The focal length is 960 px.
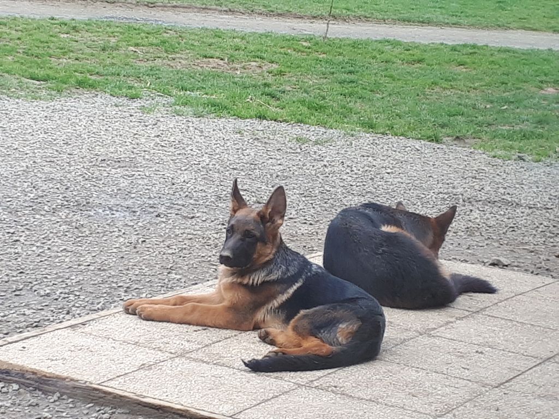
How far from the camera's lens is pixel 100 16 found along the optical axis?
2398cm

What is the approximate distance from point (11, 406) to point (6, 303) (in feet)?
5.49

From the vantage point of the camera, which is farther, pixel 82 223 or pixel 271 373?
pixel 82 223

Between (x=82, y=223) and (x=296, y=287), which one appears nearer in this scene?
(x=296, y=287)

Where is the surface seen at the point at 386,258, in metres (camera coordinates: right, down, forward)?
(0.75, 0.34, 6.71)

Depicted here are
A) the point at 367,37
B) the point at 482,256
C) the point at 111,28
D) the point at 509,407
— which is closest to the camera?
the point at 509,407

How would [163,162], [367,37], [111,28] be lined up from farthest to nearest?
[367,37]
[111,28]
[163,162]

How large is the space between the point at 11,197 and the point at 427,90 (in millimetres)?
11083

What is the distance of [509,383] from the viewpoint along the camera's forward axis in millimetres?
5281

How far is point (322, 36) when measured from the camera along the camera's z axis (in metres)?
24.2

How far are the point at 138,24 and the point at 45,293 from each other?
16.8 metres

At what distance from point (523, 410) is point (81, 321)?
2.76m

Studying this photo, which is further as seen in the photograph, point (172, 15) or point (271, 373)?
point (172, 15)

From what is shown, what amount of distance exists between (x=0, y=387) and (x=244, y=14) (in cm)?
2411

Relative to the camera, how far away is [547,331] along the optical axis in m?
6.35

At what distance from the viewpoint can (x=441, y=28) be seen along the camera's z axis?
30.7 meters

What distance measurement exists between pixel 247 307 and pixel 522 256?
371 cm

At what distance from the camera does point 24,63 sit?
17031mm

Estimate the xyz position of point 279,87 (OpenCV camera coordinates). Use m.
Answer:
(-0.01, -2.25, 17.62)

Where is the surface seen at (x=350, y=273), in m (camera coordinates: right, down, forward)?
(0.50, 0.45, 6.77)

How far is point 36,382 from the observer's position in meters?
5.05

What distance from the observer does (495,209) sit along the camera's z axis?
1071 centimetres

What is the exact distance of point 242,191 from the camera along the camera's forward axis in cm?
1051
